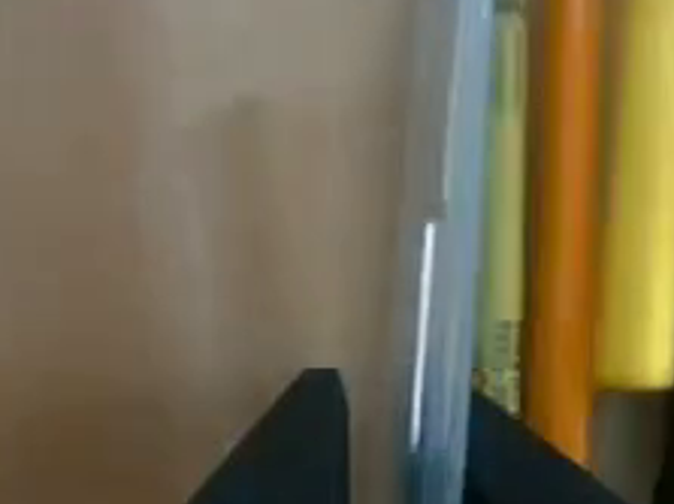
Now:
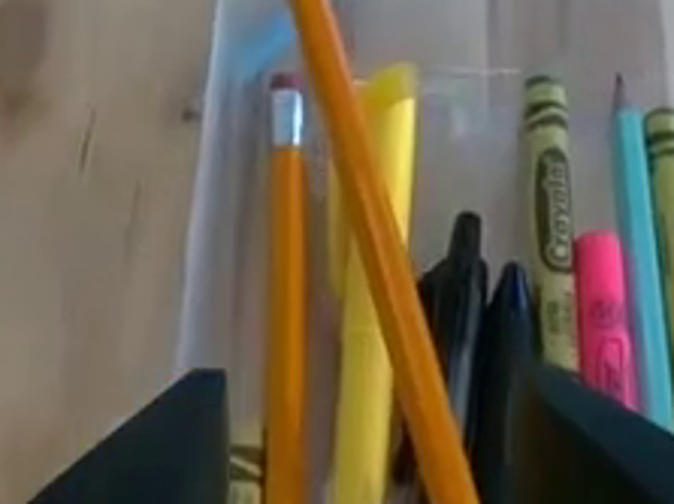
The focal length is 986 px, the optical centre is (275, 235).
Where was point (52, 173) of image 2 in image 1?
out of view
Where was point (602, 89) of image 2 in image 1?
out of view
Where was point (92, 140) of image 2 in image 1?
out of view
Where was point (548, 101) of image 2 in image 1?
out of view
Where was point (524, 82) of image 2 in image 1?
out of view
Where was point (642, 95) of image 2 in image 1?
out of view
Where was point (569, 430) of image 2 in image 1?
on the gripper
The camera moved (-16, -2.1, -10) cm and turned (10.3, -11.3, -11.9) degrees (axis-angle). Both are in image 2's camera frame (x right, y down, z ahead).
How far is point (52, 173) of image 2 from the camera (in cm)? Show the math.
Same point in image 1: out of view, so can't triangulate
Depth ≈ 21.2 cm
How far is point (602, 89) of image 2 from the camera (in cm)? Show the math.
Same point in image 1: out of view, so can't triangulate
Depth ≈ 23.2 cm
